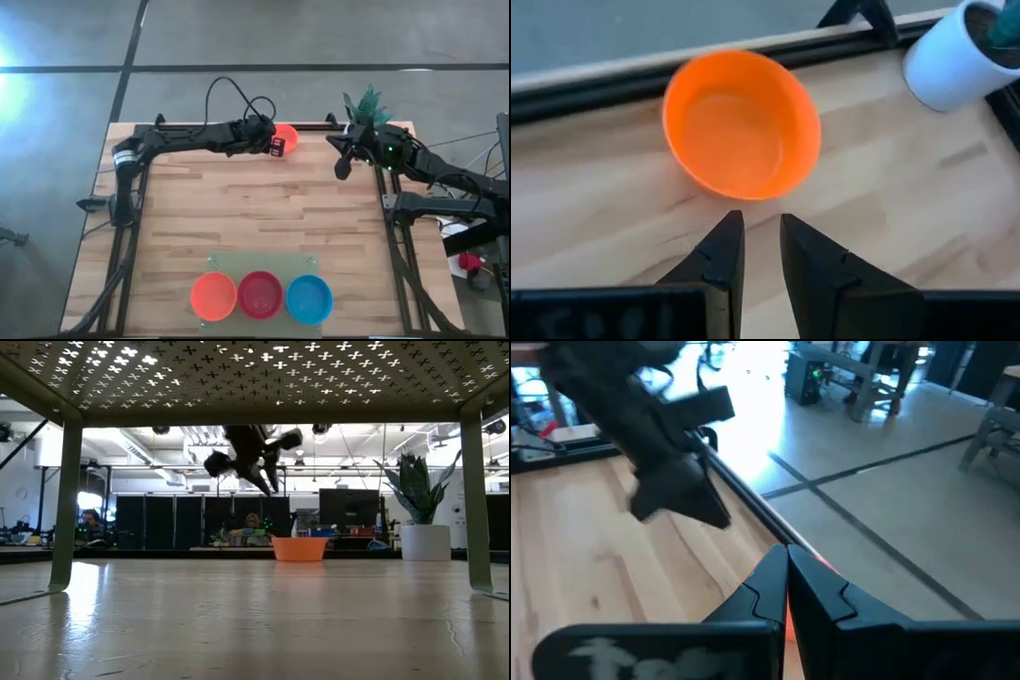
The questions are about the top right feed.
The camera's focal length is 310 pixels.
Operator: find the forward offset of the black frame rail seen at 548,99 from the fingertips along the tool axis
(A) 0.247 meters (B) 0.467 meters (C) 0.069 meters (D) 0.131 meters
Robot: (D)
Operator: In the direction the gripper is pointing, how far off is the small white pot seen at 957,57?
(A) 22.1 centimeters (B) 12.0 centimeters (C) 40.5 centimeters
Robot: (A)
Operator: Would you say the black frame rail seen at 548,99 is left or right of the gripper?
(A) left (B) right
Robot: (A)
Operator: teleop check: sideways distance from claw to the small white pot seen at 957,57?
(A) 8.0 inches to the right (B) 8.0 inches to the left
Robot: (A)
